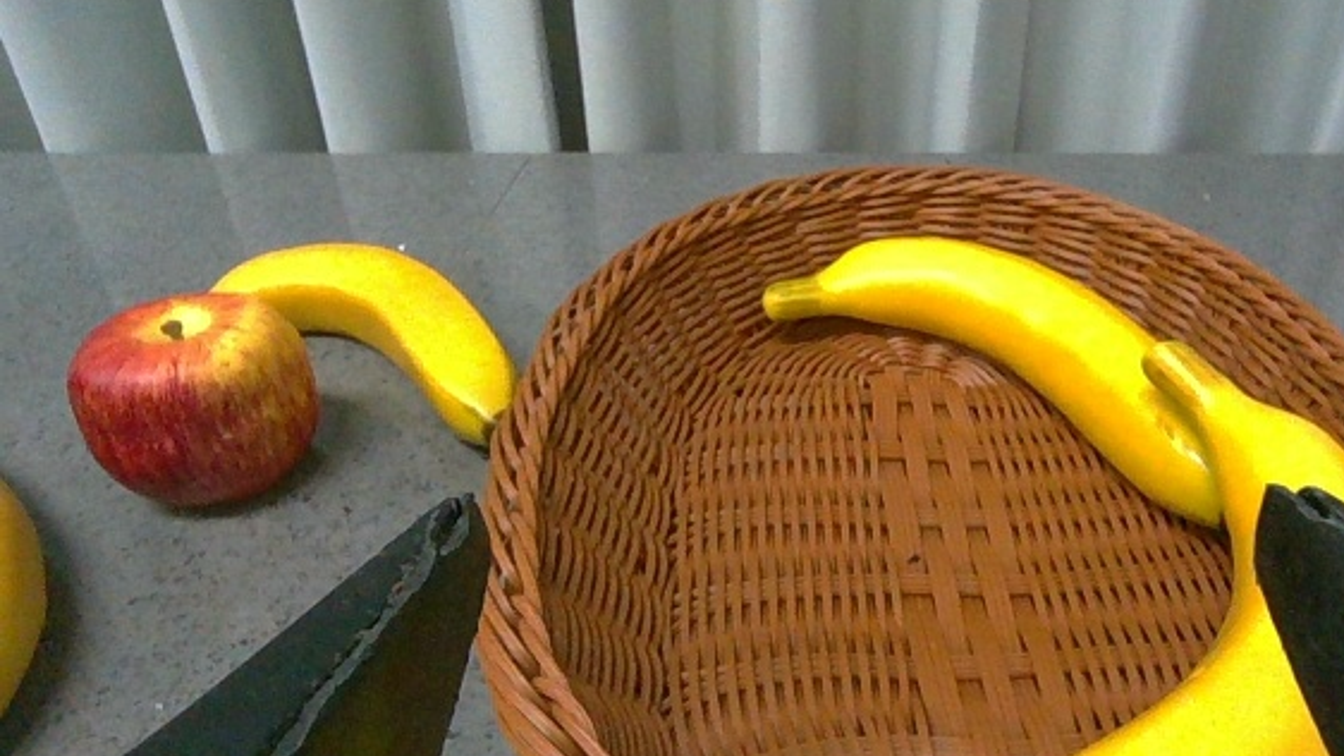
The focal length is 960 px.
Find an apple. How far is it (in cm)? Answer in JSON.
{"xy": [194, 391], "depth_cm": 30.6}
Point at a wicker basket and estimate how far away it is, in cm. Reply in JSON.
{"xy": [821, 587], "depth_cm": 28.2}
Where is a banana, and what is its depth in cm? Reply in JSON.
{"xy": [374, 295], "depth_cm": 39.4}
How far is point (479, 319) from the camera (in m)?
0.384
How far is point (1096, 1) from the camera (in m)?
0.617
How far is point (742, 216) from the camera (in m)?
0.392
